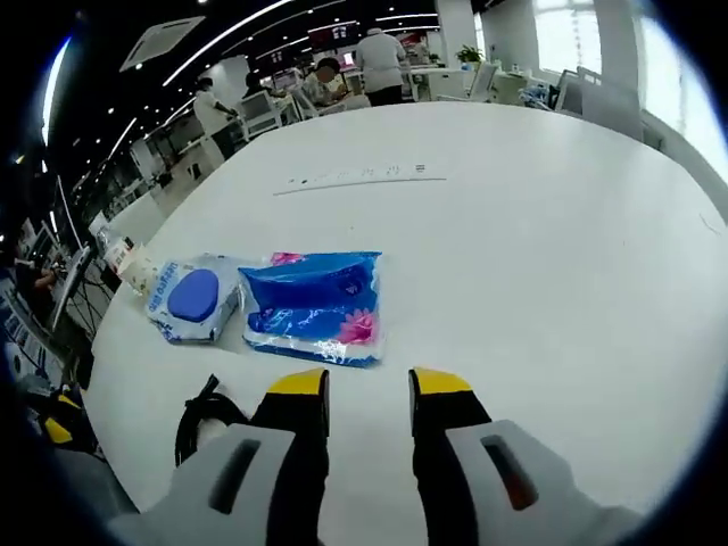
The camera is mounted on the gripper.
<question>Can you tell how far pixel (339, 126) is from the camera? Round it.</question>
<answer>Its depth is about 61 cm.</answer>
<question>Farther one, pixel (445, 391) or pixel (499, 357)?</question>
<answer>Pixel (499, 357) is more distant.</answer>
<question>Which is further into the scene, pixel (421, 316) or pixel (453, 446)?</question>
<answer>Pixel (421, 316) is further.</answer>
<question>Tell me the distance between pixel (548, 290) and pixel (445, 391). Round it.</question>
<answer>15 cm</answer>
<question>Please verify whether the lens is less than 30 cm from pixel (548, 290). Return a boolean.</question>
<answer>True</answer>
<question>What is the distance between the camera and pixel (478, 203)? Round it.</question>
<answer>Approximately 26 cm.</answer>
